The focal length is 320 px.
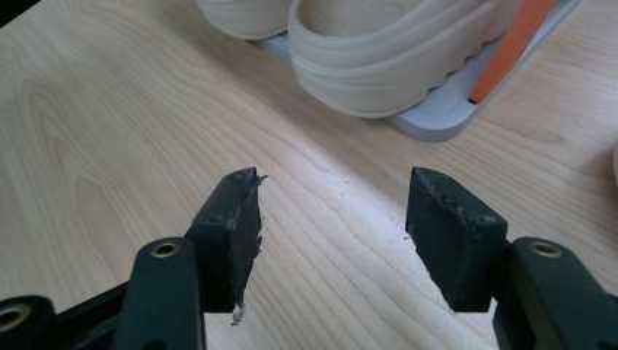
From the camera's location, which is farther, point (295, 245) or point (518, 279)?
point (295, 245)

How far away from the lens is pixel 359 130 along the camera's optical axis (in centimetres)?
20.3

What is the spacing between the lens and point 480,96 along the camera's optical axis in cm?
17.5

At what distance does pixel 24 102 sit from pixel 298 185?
1.003 ft

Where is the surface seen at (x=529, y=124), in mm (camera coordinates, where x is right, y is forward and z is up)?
(126, 178, 28)

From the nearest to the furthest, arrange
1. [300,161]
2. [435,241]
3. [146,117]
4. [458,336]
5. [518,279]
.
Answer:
[518,279]
[435,241]
[458,336]
[300,161]
[146,117]

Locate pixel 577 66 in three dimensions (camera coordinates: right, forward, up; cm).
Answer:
(16.1, 18.8, 6.5)

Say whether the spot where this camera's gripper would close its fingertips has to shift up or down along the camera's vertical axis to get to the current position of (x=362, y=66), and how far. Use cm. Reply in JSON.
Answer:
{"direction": "up", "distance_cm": 5.9}

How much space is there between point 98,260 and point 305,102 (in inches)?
6.79

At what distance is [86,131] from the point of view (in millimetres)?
266

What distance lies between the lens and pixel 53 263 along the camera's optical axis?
212 millimetres

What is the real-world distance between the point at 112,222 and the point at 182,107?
0.100 m

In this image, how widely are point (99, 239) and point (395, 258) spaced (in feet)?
0.628

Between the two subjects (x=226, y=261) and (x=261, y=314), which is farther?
(x=261, y=314)

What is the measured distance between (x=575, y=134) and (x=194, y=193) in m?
0.226

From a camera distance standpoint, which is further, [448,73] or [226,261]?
[448,73]

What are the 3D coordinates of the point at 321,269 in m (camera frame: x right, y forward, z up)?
(0.007, 0.168, -0.050)

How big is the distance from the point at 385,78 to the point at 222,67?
0.513ft

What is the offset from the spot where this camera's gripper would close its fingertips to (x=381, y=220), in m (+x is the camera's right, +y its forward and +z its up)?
(0.031, 0.061, -0.019)

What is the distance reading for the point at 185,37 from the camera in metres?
0.295

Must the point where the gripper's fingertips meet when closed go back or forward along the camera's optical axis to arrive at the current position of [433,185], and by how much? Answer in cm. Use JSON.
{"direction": "back", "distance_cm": 2.5}

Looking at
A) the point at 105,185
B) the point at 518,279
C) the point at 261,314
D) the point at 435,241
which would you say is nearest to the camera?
the point at 518,279

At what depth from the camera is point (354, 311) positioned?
0.510 feet

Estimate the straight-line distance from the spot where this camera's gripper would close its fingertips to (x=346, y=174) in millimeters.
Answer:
80

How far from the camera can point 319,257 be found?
172 millimetres

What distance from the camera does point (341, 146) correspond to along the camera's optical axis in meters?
0.201

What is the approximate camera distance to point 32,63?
33.9cm
